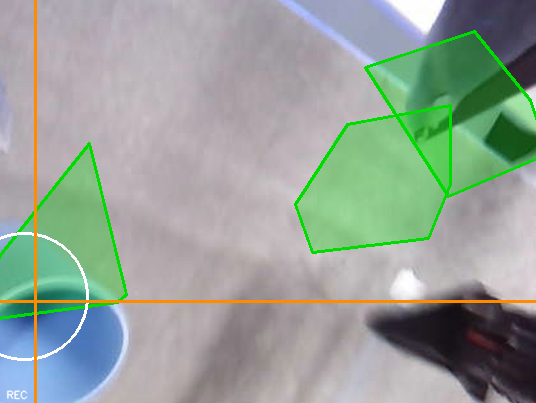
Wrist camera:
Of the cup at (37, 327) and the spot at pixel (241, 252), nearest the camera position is the cup at (37, 327).
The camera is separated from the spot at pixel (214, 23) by 14.9 inches.
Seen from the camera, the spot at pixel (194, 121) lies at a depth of 15.5 inches.
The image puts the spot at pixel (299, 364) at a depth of 20.9 inches.
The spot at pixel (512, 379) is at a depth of 13.4 inches.
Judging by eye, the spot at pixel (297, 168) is 17.9 inches from the camera.
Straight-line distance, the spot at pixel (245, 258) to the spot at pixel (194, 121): 4.8 inches.
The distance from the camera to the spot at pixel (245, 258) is 18.0 inches.
